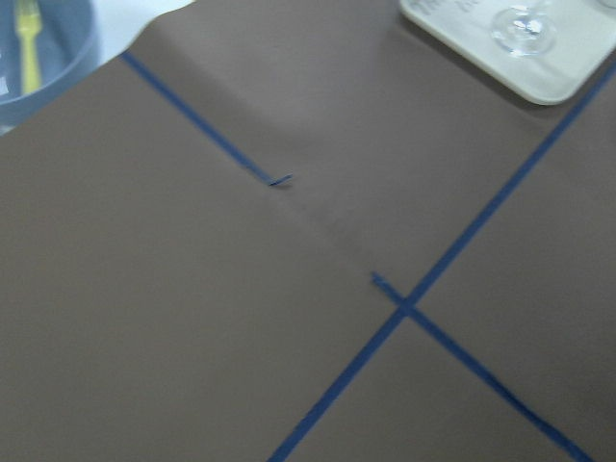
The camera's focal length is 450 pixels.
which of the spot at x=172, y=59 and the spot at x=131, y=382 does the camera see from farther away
spot at x=172, y=59
